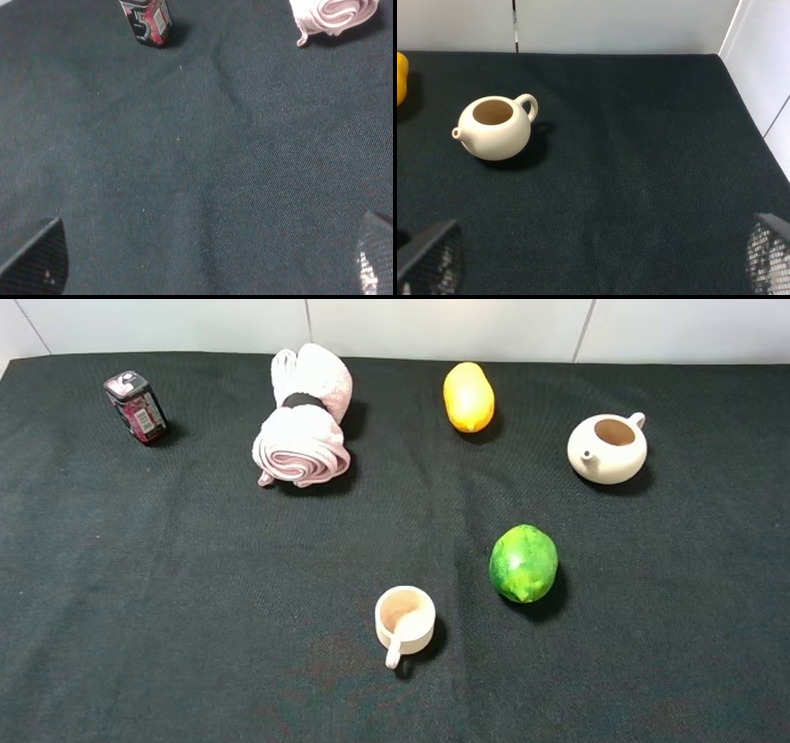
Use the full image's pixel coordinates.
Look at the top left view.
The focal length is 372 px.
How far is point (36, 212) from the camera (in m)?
0.408
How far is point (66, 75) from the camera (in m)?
0.503
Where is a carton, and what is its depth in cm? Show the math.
Position in the image: (146, 20)
Edges: (129, 23), (171, 23)
Apparent size = 171 − 129 = 42 px
Physical size ≈ 5.5 cm
Distance from the camera = focal length × physical size / apparent size = 372 × 5.5 / 42 = 48.7 cm
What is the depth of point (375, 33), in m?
0.446
